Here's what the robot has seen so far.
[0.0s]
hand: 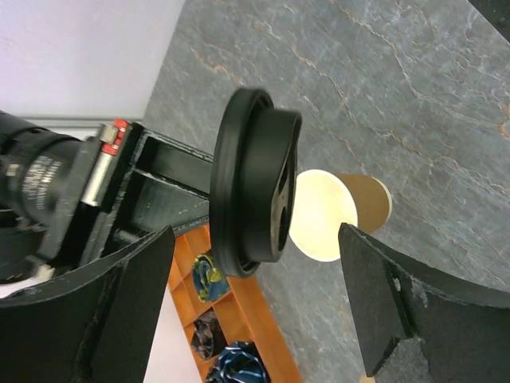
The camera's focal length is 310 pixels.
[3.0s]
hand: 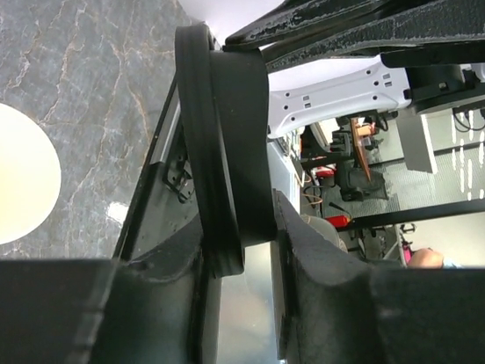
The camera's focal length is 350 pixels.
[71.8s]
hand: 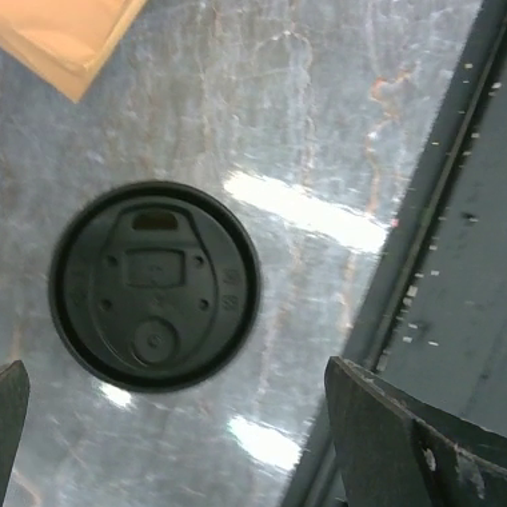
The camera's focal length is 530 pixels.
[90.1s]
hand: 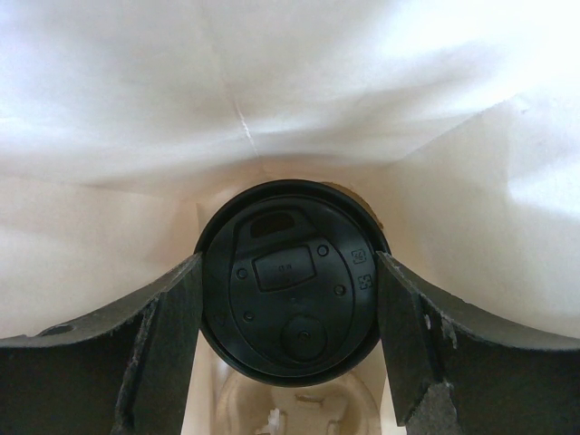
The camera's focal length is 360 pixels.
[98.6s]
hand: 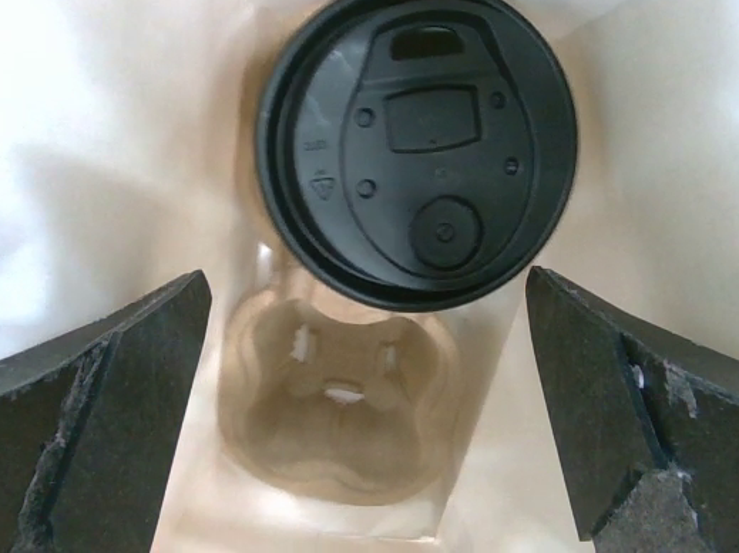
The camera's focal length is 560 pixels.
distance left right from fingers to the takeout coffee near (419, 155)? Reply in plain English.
Probably 1.3 cm right.

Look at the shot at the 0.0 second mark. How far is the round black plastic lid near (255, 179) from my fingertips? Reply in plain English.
About 3.8 cm straight-line.

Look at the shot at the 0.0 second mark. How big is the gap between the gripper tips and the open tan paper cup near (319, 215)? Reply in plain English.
20.3 cm from the fingertips.

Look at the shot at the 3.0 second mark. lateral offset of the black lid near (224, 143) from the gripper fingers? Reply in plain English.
Just about 0.6 cm left.

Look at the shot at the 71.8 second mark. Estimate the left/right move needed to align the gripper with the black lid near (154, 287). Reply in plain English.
0.9 cm left, approximately.

